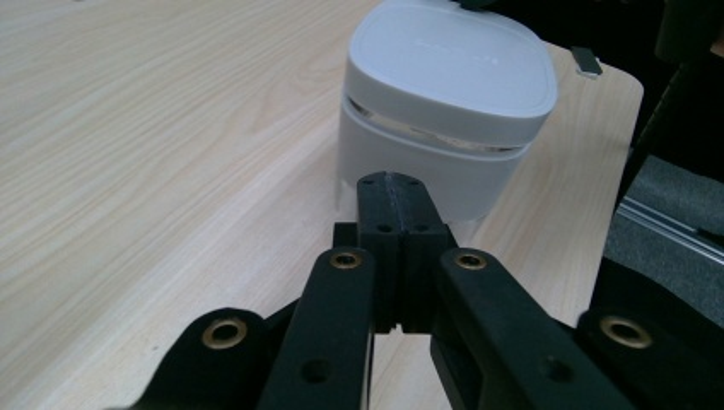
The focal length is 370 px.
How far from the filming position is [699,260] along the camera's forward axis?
100.8cm

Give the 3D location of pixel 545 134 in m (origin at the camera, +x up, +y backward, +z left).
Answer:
(0.058, -0.299, -0.149)

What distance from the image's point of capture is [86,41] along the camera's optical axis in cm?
31.5

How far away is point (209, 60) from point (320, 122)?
0.121 metres

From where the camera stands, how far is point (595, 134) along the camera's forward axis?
30.7cm

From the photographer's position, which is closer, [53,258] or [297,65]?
[53,258]

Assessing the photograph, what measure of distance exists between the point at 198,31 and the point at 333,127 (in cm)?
17.6

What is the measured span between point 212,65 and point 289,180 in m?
0.145

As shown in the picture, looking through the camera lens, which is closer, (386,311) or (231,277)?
(386,311)

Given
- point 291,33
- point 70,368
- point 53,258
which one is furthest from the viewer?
point 291,33

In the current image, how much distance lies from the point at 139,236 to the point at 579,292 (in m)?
0.255

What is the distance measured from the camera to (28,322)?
0.175 metres

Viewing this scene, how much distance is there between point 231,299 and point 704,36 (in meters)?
0.270

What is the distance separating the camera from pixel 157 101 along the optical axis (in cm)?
27.8

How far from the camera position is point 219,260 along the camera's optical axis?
204 millimetres

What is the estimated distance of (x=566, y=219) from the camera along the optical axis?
24.6 cm

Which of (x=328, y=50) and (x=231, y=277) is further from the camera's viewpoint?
(x=328, y=50)

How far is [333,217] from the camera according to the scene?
0.229 m

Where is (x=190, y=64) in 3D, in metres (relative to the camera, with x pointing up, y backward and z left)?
(0.119, -0.310, 0.144)

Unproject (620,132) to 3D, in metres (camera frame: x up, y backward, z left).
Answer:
(0.062, -0.311, -0.219)

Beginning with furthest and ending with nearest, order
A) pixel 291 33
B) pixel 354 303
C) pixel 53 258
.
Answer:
pixel 291 33 > pixel 53 258 > pixel 354 303

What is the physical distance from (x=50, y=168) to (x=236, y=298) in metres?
0.153

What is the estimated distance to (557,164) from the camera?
27.9 cm
